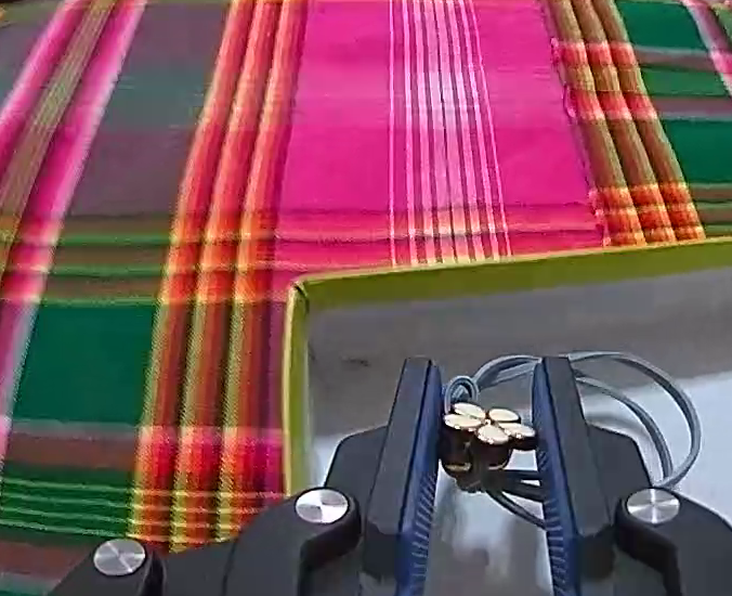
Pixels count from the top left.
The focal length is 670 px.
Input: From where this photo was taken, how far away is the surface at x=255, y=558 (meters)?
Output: I'd estimate 0.070 m.
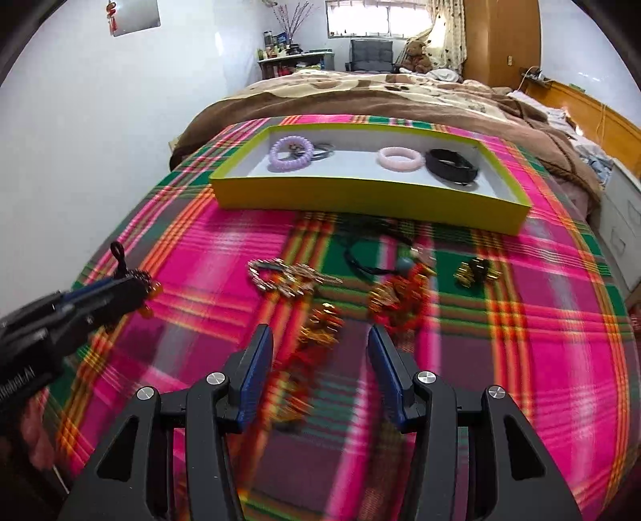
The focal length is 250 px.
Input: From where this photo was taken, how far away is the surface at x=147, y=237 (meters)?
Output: I'd estimate 0.205 m.
